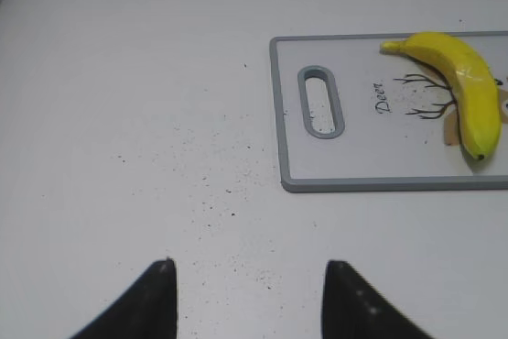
Prompt: Does aligning the hand with the glossy yellow plastic banana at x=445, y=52 involve moving right?
Response: yes

Prompt: Is the grey-rimmed white cutting board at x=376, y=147 on the left or right of the gripper as seen in the photo?
Response: right

Prompt: Quick check: fingertips to the glossy yellow plastic banana, along the approach axis, how far? A rough figure will do. Spell it out.
Response: thirty-nine centimetres

Prompt: Advance the TCP 60 centimetres along its approach direction: would it remain short of the grey-rimmed white cutting board?
Response: no

